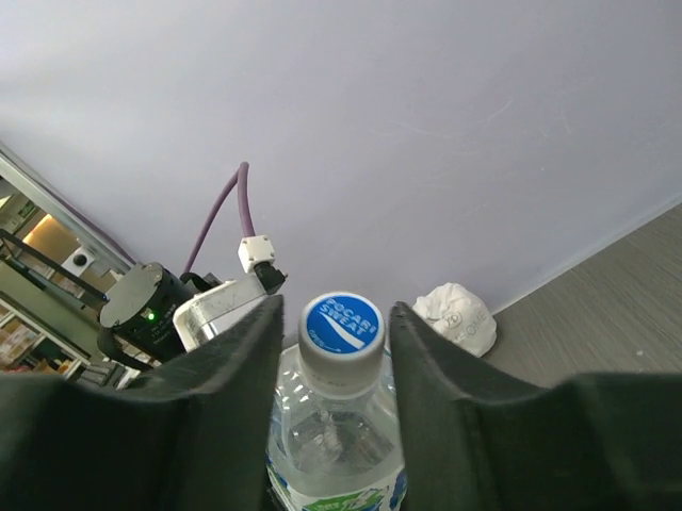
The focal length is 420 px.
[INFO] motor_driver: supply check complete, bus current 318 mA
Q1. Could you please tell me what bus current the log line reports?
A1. 318 mA

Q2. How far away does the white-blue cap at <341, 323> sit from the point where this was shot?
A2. 5.3in

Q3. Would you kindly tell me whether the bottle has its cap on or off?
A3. The bottle has its cap on.

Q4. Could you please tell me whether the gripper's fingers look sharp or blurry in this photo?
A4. They look blurry.

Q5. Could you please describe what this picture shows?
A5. A clear plastic bottle with a white and blue cap sits between two dark gripper fingers, with a crumpled white item, a black cylindrical device and a purple cable near a plain pale wall behind it.

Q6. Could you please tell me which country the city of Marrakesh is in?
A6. Marrakesh is in Morocco.

